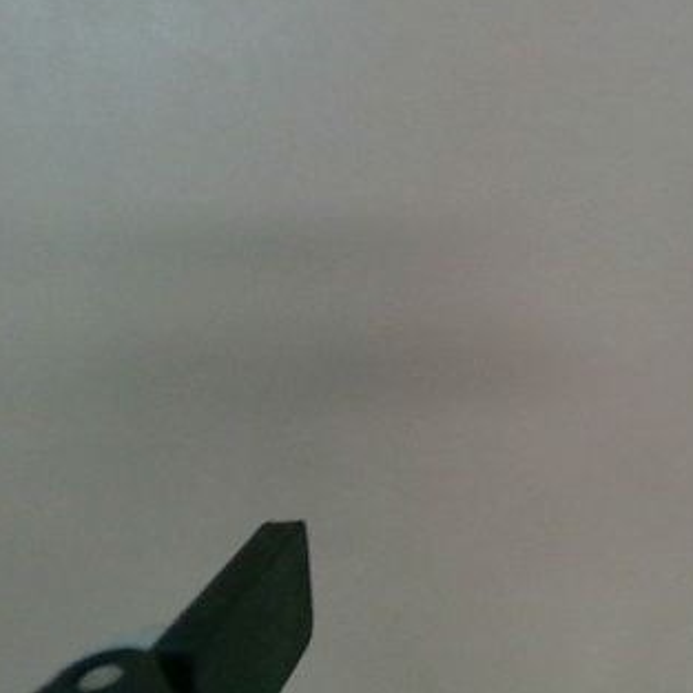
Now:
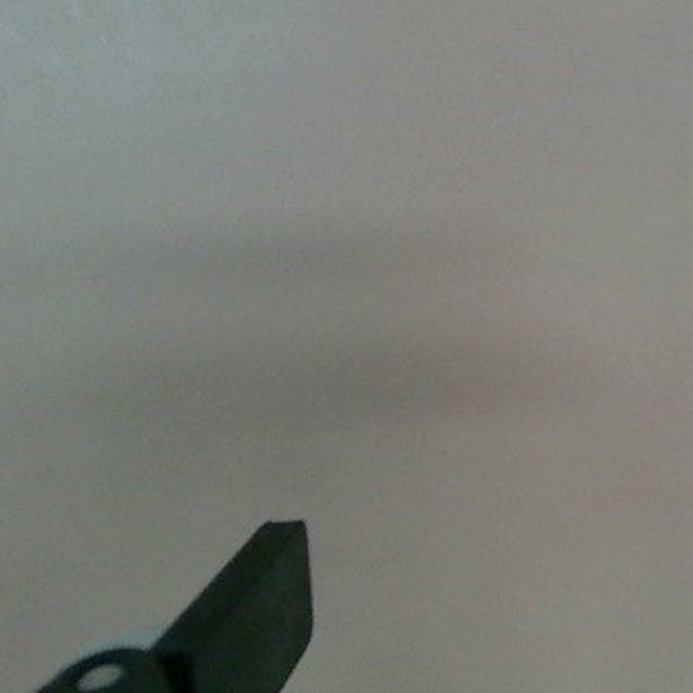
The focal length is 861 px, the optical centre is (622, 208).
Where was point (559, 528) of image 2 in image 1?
[573, 519]
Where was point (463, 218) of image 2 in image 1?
[487, 205]
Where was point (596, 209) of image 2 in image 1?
[621, 200]
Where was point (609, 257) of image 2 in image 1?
[633, 249]
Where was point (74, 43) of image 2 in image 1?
[99, 17]
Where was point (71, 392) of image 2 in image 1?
[87, 370]
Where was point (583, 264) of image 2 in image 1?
[606, 255]
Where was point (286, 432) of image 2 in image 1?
[302, 416]
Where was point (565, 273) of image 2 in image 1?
[588, 263]
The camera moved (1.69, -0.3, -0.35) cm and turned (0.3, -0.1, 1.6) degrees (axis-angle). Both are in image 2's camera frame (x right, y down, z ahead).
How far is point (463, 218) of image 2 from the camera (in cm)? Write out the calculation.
Match in image 1: (487, 205)
Lens distortion: small
Corrected for the turn = (487, 205) rotated by (-0.3, 0.1, -1.6) degrees = (489, 213)
Disparity in x = 489 - 463 = 26 px
Pixels from centre = 489 - 622 = -133 px
Depth = (focal length · move right - pixels from centre · move ahead) / disparity = (861 · 1.69 - (-133) · (-0.35)) / 26 = (1455.09 - 46.55) / 26 = 1408.54 / 26 = 54.2 cm
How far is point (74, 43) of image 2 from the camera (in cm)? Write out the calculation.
Match in image 1: (99, 17)
Lens distortion: too large to triangulate
Estimated depth ≈ 53.1 cm
